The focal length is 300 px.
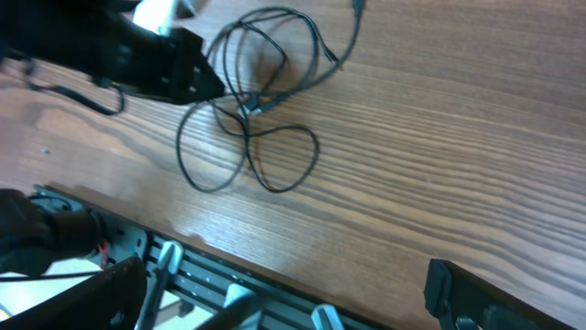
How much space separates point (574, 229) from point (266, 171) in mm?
308

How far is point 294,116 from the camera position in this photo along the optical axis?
1.188ft

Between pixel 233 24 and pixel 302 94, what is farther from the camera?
pixel 233 24

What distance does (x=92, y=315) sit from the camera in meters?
0.070

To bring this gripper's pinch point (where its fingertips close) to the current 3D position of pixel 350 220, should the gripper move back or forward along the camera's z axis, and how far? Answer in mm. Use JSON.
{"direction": "forward", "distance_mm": 235}

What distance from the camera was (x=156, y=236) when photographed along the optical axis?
383 mm

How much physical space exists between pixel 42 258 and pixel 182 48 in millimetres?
263

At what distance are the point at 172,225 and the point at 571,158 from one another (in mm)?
448

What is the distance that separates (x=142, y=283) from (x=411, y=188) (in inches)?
11.11

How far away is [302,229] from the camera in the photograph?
345 millimetres

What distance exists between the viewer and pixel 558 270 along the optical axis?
0.269m

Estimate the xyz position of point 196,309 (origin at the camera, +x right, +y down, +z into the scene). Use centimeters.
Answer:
(-12.0, 18.6, 37.8)

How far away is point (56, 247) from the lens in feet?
1.069

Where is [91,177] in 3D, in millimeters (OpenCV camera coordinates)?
(-306, 20, 454)

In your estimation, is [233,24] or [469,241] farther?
[233,24]

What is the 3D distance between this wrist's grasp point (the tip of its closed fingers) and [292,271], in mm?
265

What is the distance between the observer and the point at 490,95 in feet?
0.984

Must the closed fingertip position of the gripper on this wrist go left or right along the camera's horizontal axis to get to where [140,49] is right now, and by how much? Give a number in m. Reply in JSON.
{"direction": "left", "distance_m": 0.127}

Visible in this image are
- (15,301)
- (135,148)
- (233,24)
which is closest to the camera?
(233,24)

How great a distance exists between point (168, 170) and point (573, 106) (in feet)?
1.512

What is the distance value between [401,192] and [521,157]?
0.382ft

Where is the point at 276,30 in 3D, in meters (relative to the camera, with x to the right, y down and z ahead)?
(-0.018, -0.172, 0.382)

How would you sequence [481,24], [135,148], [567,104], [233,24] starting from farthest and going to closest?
[135,148]
[233,24]
[481,24]
[567,104]

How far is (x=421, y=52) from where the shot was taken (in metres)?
0.325

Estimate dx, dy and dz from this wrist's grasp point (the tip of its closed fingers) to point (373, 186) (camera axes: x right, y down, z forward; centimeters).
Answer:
(9.1, -1.0, 23.1)

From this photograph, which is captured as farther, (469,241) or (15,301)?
(15,301)

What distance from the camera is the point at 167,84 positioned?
0.279 meters
